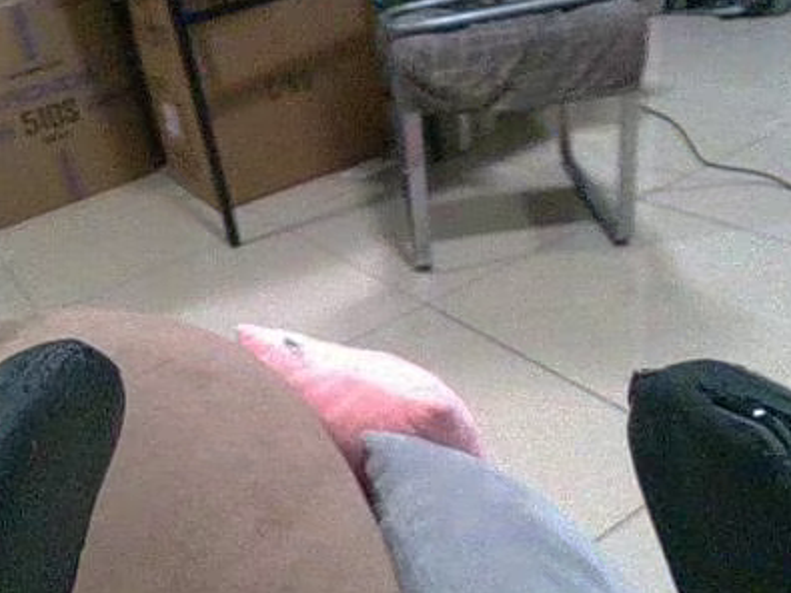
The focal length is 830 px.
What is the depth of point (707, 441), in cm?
8.0
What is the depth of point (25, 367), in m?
0.087
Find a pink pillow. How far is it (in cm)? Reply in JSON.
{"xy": [363, 389], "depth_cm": 68.5}
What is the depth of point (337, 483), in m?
0.562
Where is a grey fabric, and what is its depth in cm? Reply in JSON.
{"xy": [527, 63], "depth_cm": 129.0}
